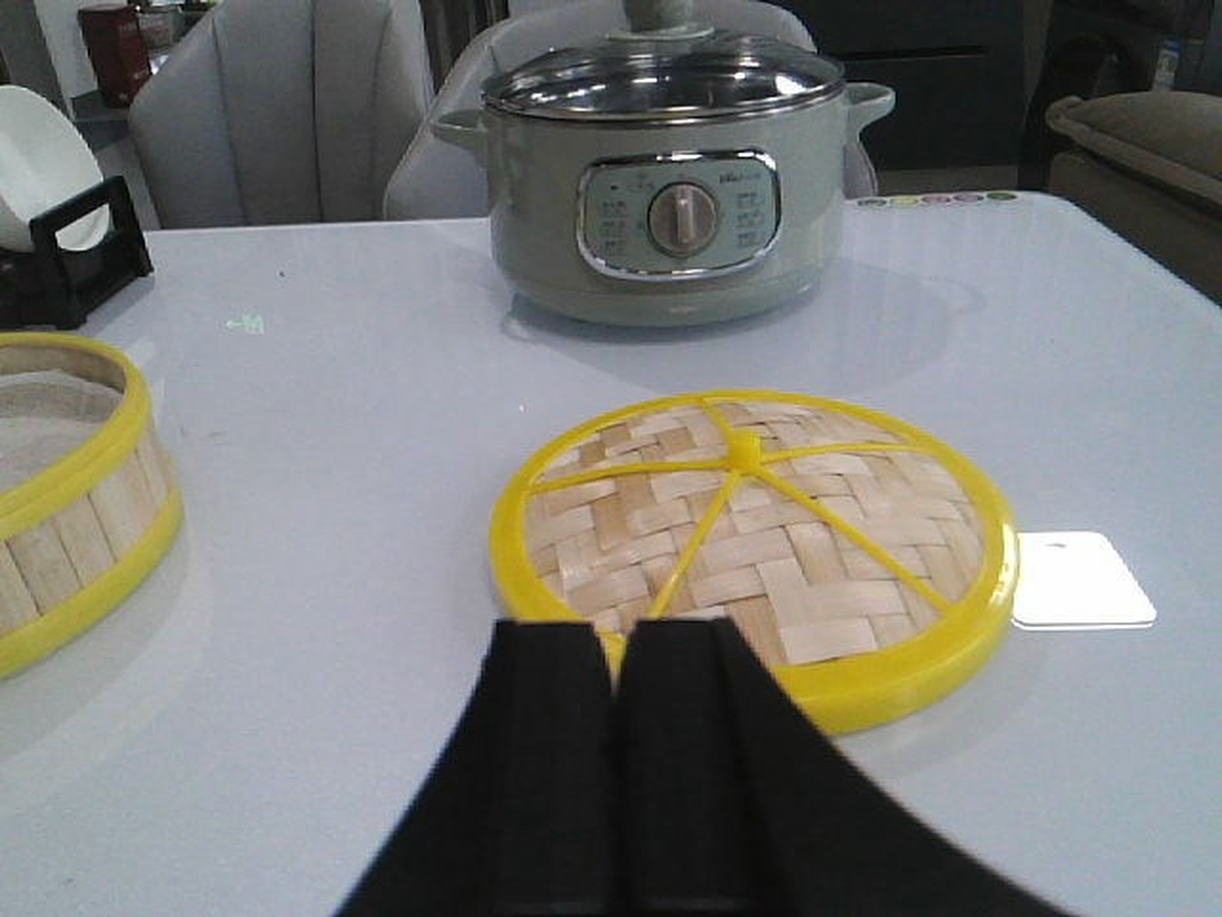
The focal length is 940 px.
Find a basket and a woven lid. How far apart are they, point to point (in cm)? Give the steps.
Basket: pixel (67, 497), depth ≈ 37.1 cm
Woven lid: pixel (755, 543), depth ≈ 35.7 cm
Gap in the image plane ≈ 26.7 cm
Depth gap = 37.1 - 35.7 = 1.4 cm
Straight-line distance = sqrt(gap in the image plane^2 + depth gap^2) = sqrt(26.7^2 + 1.4^2) = 26.7 cm
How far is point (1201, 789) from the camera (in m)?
0.293
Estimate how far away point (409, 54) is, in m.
1.357
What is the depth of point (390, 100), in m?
1.368
